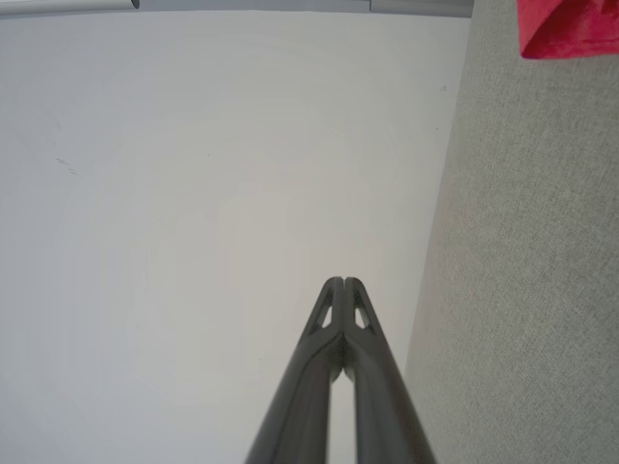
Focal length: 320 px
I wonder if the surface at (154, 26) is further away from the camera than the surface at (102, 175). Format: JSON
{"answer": false}
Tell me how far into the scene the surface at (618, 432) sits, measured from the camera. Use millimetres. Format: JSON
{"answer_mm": 123}
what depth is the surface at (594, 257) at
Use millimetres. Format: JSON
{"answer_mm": 138}
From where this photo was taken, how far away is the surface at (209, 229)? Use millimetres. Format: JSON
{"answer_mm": 632}
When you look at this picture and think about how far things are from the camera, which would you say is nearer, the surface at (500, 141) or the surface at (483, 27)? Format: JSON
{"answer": "surface at (500, 141)"}
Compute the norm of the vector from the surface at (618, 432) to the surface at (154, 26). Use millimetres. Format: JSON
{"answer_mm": 675}
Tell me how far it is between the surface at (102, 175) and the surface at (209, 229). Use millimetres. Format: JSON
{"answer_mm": 208}
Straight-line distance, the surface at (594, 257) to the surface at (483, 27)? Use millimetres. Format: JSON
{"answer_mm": 229}
